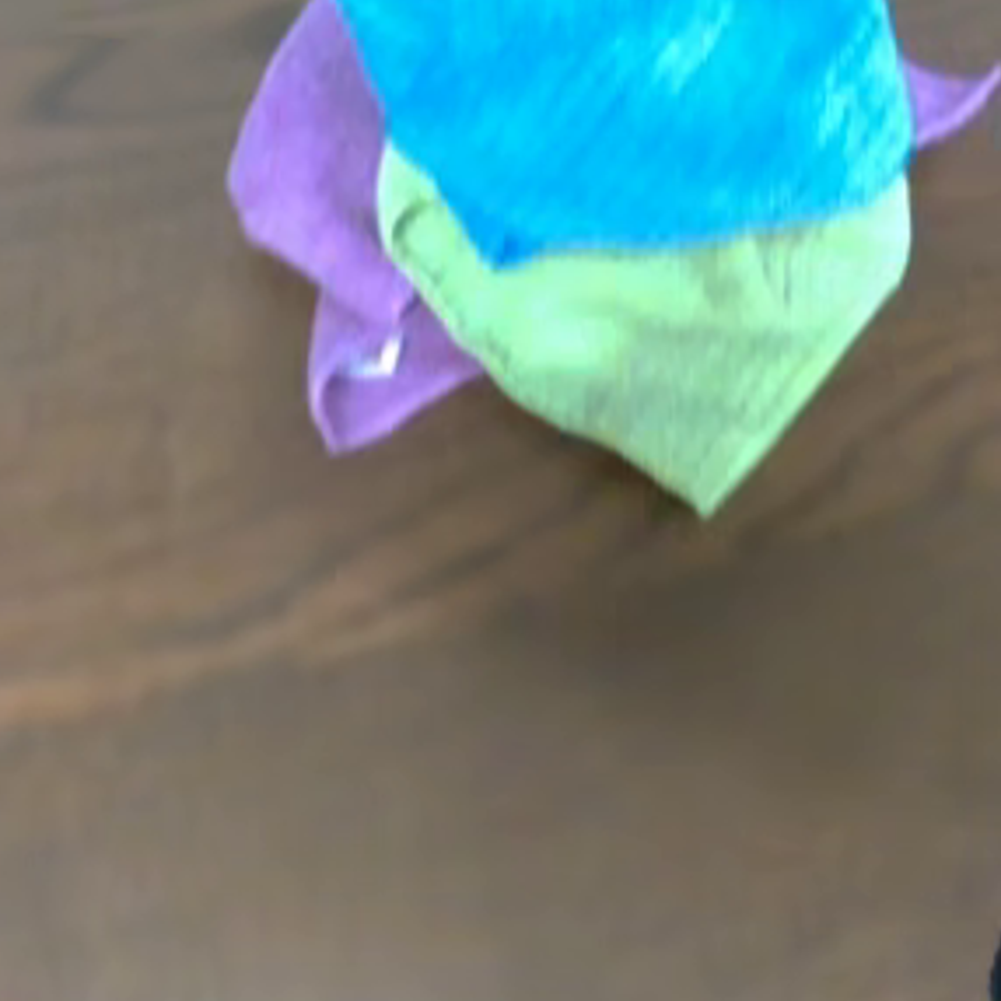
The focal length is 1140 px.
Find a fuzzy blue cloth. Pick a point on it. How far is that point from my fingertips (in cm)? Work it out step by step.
Where the fingertips would meet: pixel (435, 969), depth ≈ 9.5 cm
Fuzzy blue cloth: pixel (638, 82), depth ≈ 31.5 cm
Forward = object depth - fingertip depth = 31.5 - 9.5 = 22.0 cm
Right of the fingertips ≈ 5.6 cm
Down from the fingertips ≈ -16.5 cm
Straight-line distance = sqrt(forward^2 + right^2 + down^2) = sqrt(22.0^2 + 5.6^2 + (-16.5)^2) = 28.1 cm
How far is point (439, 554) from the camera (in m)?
0.360
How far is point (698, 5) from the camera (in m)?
0.305
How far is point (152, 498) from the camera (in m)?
0.372
